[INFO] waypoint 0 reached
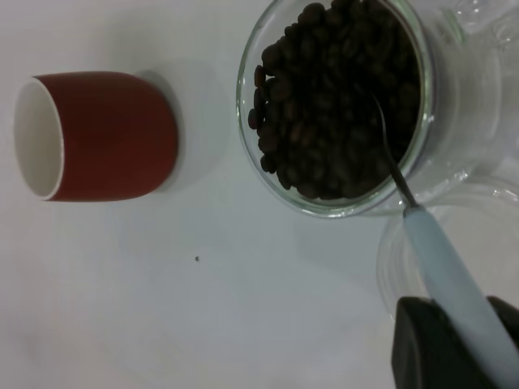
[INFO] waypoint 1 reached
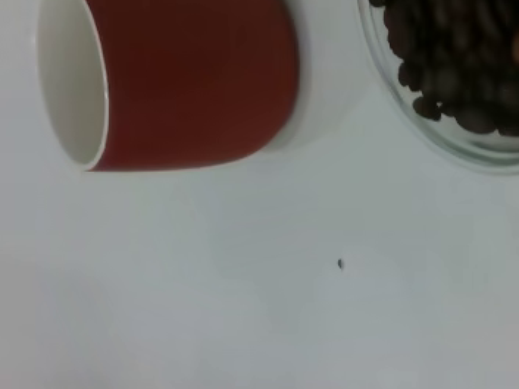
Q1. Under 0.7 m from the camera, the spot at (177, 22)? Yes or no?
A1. Yes

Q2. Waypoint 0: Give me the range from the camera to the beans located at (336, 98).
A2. Depth: 0.187 m.

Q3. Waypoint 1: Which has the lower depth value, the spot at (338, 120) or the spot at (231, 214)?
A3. The spot at (338, 120) is closer to the camera.

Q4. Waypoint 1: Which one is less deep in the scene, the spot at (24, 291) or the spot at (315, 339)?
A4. The spot at (315, 339) is closer to the camera.

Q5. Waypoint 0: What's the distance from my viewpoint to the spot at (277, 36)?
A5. It's roughly 0.203 m from the lens.

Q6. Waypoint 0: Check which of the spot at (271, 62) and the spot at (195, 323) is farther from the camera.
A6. The spot at (195, 323) is the farther one.

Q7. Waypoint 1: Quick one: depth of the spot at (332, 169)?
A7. It's 0.374 m away.

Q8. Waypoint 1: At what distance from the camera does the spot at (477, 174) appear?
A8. Maybe 0.303 m.

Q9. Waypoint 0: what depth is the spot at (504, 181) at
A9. It's roughly 0.218 m from the lens.

